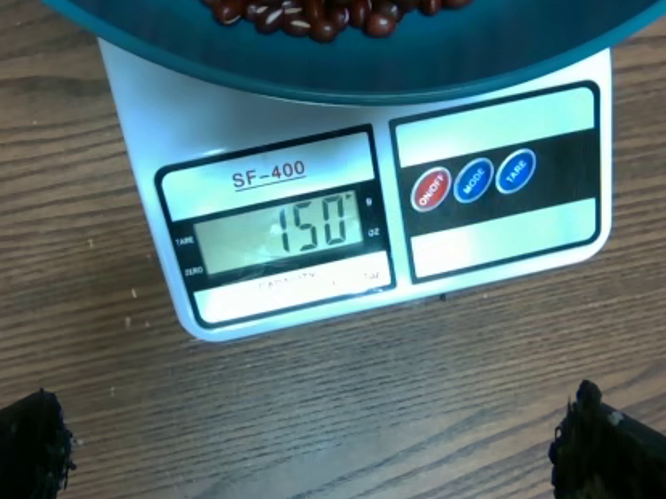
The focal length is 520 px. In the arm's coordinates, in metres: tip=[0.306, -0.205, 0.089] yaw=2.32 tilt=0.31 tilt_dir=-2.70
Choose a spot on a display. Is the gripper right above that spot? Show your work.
Display: pixel (320, 230)
Going straight down, the gripper lands at: (298, 298)
Error right in the picture: about 0.007 m
Error up in the picture: about 0.024 m
Picture right, in the arm's axes = (cos(yaw), sin(yaw)) = (cos(2.32), sin(2.32)) = (-0.681, 0.732)
Picture up, in the arm's axes = (-sin(yaw), cos(yaw)) = (-0.732, -0.681)
Move = error right * picture right + error up * picture up = 0.007 * (-0.681, 0.732) + 0.024 * (-0.732, -0.681) = (-0.022, -0.011) m
Goal = tip + move = (0.306, -0.205) + (-0.022, -0.011) = (0.284, -0.216) m
Distance to move = sqrt((-0.022)^2 + (-0.011)^2) = 0.025 m
Lined up (within 0.02 m)? 0.025 >= 0.02, so no
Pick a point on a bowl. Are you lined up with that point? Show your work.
Bowl: pixel (533, 37)
Going straight down, the gripper lands at: (298, 298)
Error right in the picture: about 0.040 m
Error up in the picture: about 0.071 m
Picture right, in the arm's axes = (cos(yaw), sin(yaw)) = (cos(2.32), sin(2.32)) = (-0.681, 0.732)
Picture up, in the arm's axes = (-sin(yaw), cos(yaw)) = (-0.732, -0.681)
Move = error right * picture right + error up * picture up = 0.040 * (-0.681, 0.732) + 0.071 * (-0.732, -0.681) = (-0.079, -0.019) m
Goal = tip + move = (0.306, -0.205) + (-0.079, -0.019) = (0.227, -0.224) m
Distance to move = sqrt((-0.079)^2 + (-0.019)^2) = 0.081 m
Lined up (within 0.02 m)? 0.081 >= 0.02, so no
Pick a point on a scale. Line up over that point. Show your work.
Scale: pixel (513, 247)
Going straight down, the gripper lands at: (298, 298)
Error right in the picture: about 0.075 m
Error up in the picture: about 0.018 m
Picture right, in the arm's axes = (cos(yaw), sin(yaw)) = (cos(2.32), sin(2.32)) = (-0.681, 0.732)
Picture up, in the arm's axes = (-sin(yaw), cos(yaw)) = (-0.732, -0.681)
Move = error right * picture right + error up * picture up = 0.075 * (-0.681, 0.732) + 0.018 * (-0.732, -0.681) = (-0.064, 0.043) m
Goal = tip + move = (0.306, -0.205) + (-0.064, 0.043) = (0.242, -0.162) m
Distance to move = sqrt((-0.064)^2 + 0.043^2) = 0.077 m
Already lined up (within 0.02 m)? 0.077 >= 0.02, so no
